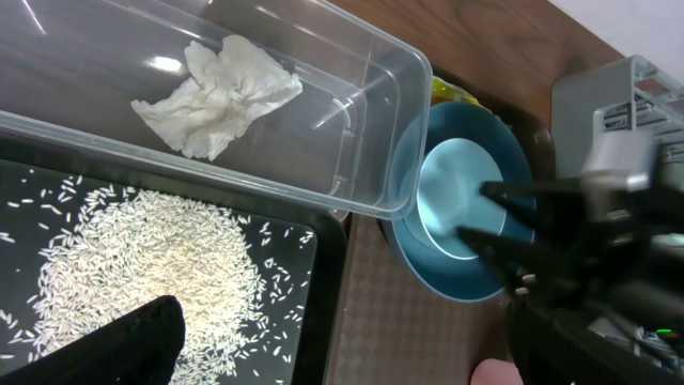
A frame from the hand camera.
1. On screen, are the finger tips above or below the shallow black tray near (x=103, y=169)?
below
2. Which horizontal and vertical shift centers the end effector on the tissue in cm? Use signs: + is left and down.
(+8.1, -2.8)
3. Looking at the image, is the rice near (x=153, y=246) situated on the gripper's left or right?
left
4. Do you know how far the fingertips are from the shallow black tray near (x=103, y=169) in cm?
23.5
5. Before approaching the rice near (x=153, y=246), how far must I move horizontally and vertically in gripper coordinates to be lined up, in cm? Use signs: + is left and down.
(+14.3, +7.7)
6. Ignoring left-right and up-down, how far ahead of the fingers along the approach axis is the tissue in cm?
21.0
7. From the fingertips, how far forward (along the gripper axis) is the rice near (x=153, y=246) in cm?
14.3
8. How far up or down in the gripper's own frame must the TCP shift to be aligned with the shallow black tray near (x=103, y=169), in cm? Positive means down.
+2.1
